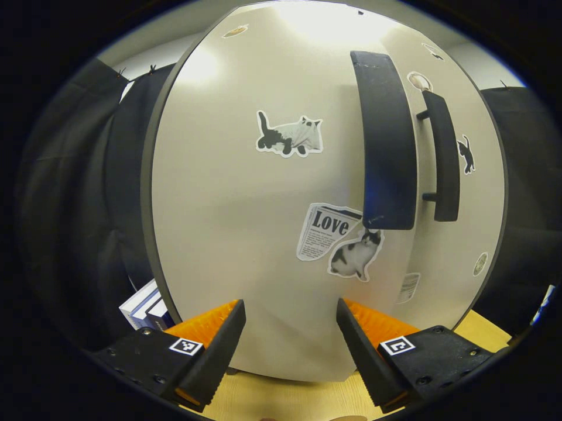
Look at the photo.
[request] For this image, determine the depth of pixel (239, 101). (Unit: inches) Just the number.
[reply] 5.1
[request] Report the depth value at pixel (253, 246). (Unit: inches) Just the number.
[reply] 5.5
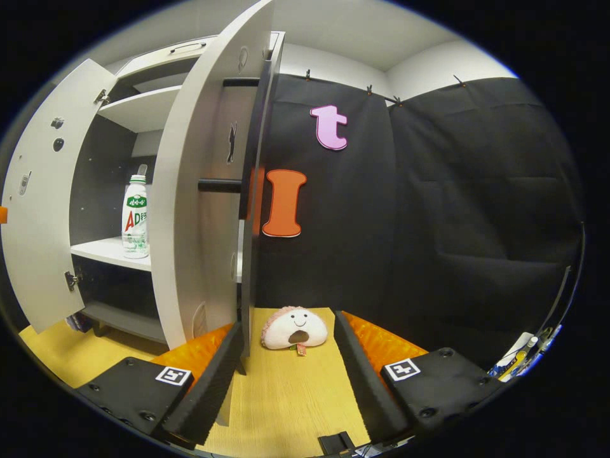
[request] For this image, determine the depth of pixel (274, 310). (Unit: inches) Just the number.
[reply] 32.7
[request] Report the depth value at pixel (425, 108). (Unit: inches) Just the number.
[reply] 31.0
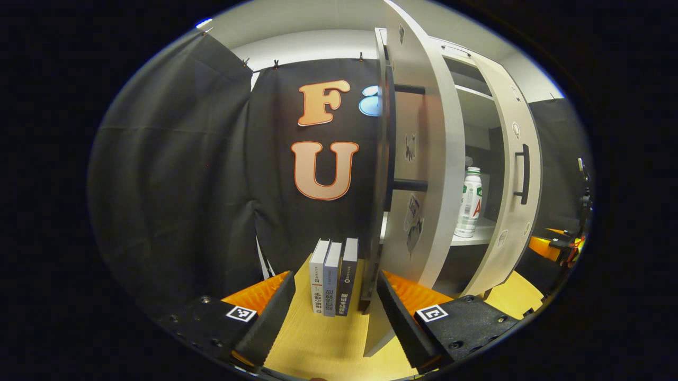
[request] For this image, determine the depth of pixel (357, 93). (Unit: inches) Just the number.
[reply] 30.3
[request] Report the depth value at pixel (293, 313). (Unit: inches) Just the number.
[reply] 15.9
